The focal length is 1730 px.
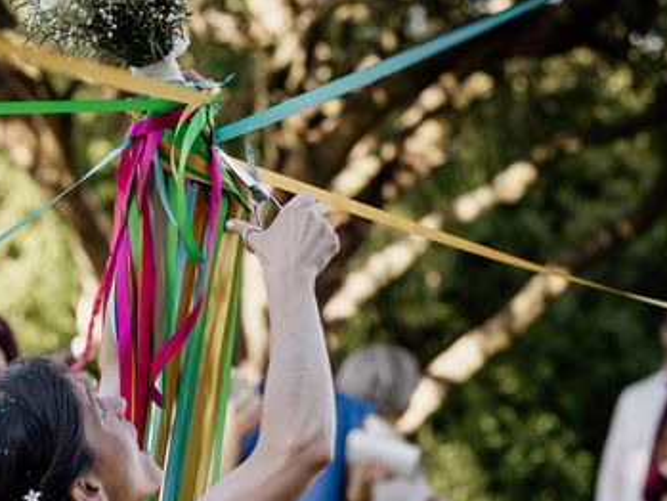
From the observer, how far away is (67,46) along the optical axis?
3.52 m

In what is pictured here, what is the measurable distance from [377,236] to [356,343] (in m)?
1.15

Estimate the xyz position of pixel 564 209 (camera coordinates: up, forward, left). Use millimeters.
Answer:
(343, 14439, -1932)

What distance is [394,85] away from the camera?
939 centimetres

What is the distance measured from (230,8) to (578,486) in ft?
20.7

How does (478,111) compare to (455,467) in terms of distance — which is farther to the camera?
(455,467)

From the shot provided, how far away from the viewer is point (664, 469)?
7.78 meters

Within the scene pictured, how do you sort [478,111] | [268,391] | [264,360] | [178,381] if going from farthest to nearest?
[478,111] > [264,360] > [178,381] > [268,391]

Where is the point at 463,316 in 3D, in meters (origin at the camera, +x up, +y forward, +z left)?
(-0.56, 14.58, -1.09)

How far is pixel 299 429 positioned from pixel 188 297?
88 centimetres

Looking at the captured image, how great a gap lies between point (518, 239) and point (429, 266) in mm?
936

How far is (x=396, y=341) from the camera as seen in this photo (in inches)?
557

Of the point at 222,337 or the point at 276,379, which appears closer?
the point at 276,379

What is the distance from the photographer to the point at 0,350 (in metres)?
5.17

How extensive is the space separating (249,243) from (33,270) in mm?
11365

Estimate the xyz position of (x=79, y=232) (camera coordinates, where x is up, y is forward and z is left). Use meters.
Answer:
(0.10, 9.26, 1.35)

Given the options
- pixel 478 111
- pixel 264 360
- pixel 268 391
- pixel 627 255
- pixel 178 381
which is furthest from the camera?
pixel 627 255

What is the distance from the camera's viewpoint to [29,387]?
2923 millimetres

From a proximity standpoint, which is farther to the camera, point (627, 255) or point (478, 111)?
point (627, 255)

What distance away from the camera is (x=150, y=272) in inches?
139

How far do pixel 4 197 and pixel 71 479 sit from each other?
1167 centimetres

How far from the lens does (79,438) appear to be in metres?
2.91

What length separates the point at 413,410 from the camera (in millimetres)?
10200
